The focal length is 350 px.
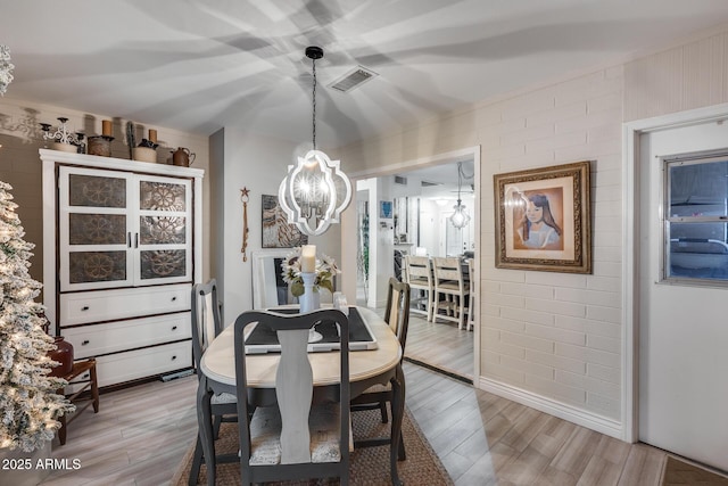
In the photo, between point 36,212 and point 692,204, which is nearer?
point 692,204

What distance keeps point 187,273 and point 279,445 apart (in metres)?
2.44

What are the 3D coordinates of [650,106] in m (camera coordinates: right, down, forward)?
(1.80, -0.86, 2.18)

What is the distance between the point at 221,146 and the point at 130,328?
201cm

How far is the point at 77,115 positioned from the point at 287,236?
228cm

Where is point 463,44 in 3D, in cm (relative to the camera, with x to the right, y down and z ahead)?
(61, -122, 213)

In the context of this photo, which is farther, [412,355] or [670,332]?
[412,355]

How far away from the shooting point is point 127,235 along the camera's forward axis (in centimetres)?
308

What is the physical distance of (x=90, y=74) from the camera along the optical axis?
8.18ft

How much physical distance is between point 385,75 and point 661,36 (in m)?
1.68

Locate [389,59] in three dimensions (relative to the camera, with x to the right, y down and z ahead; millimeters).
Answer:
(170, -1220, 2305)

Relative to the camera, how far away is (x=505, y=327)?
2898 mm

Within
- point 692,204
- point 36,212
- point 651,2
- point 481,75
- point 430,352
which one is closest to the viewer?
point 651,2

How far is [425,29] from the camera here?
1.96m

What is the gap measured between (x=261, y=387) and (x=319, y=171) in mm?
1349

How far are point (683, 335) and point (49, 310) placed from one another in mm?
4481

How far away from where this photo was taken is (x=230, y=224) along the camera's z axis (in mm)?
3777

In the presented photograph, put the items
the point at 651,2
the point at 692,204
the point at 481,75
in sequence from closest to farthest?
the point at 651,2, the point at 692,204, the point at 481,75

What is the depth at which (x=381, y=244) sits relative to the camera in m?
6.56

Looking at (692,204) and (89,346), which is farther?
(89,346)

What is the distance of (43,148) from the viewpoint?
2.94m

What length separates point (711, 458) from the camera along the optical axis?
2.04 m

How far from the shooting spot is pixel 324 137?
4.08 metres
